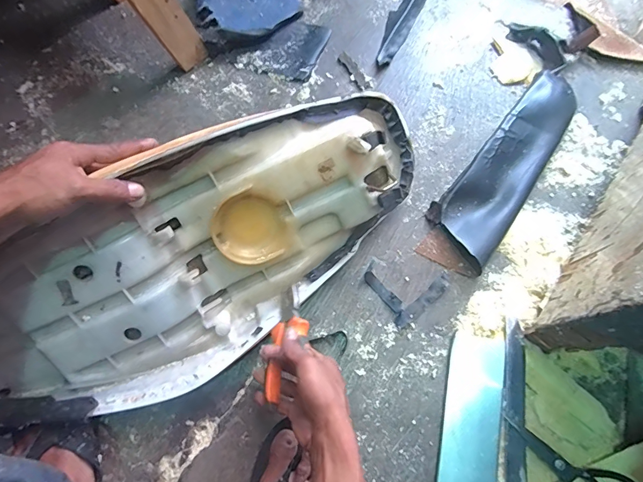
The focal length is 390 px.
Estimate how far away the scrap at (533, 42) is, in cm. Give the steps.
Edge pixels: (510, 22), (563, 65)
True size ~ 12.2 cm
Size in the image = sqrt((563 - 510)**2 + (65 - 22)**2) = 68 px
Depth = focal length * true size / size in the image = 390 * 12.2 / 68 = 70.0 cm
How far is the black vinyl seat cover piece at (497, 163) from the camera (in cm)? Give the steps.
Edge pixels: (565, 79), (453, 241)
True size ~ 31.7 cm
Size in the image = sqrt((565 - 453)**2 + (241 - 79)**2) = 197 px
Depth = focal length * true size / size in the image = 390 * 31.7 / 197 = 62.8 cm
